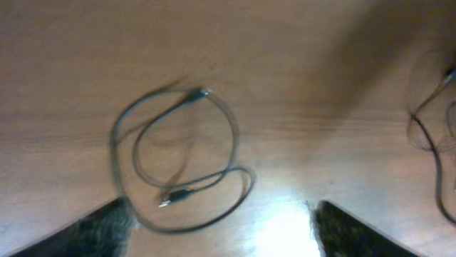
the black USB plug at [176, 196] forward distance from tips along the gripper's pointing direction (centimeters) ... 16.8
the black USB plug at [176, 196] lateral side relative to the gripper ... left
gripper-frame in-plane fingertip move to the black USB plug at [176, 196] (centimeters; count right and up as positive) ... [-7.0, -14.6]
